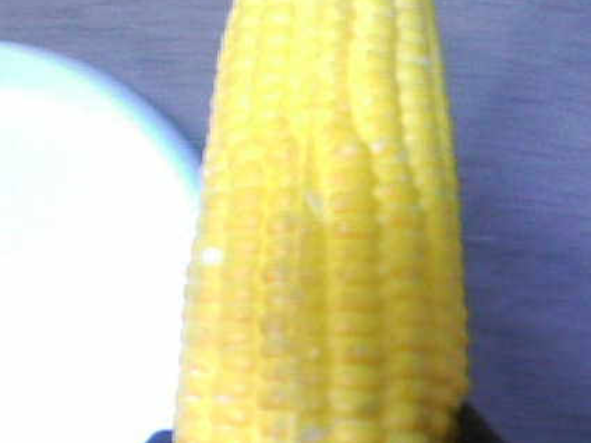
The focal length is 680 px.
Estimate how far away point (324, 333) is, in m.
0.095
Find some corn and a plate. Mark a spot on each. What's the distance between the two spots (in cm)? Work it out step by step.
Corn: at (322, 383), depth ≈ 9.3 cm
Plate: at (31, 191), depth ≈ 24.4 cm
Difference in the image plane ≈ 11.0 cm
Depth difference = 24.4 - 9.3 = 15.1 cm
Straight-line distance = √(difference in the image plane² + depth difference²) = √(11.0² + 15.1²) = 18.7 cm
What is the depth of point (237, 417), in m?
0.094
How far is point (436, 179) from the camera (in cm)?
10.7
